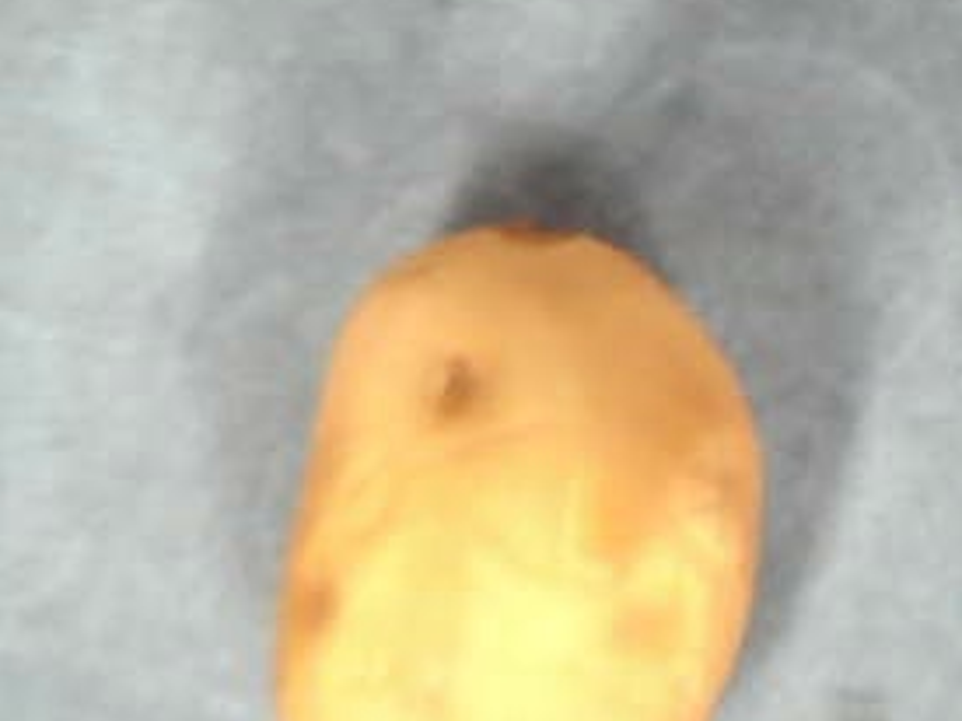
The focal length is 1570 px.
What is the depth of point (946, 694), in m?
0.234
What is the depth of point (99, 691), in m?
0.260
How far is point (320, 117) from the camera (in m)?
0.230
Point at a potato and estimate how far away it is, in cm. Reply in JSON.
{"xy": [522, 554], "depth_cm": 18.4}
